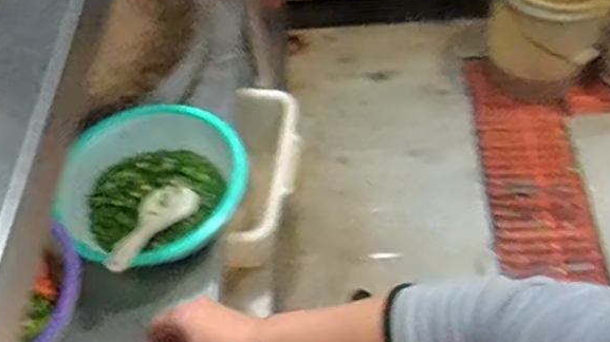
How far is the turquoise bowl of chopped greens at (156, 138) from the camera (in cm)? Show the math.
Opposite edges: (59, 185), (248, 185)
True size ≈ 25.2 cm
Size in the image = 248 − 59 = 189 px
Focal length ≈ 630 px
Depth = focal length × true size ÷ size in the image = 630 × 25.2 ÷ 189 = 84.0 cm
